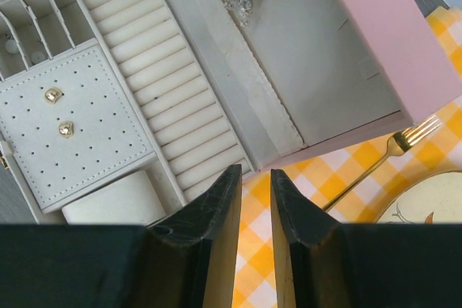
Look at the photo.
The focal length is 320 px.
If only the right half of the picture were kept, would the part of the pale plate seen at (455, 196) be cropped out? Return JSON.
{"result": "no"}

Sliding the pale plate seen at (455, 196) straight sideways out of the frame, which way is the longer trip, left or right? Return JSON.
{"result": "left"}

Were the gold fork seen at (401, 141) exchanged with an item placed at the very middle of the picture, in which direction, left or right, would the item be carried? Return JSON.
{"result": "right"}

